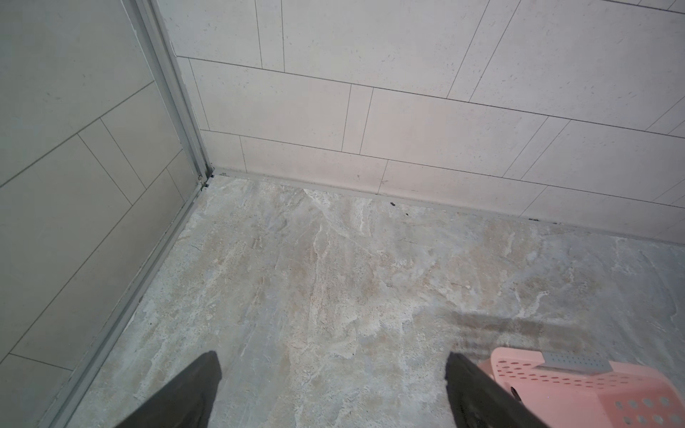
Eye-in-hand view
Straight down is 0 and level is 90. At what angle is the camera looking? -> Approx. 41 deg.
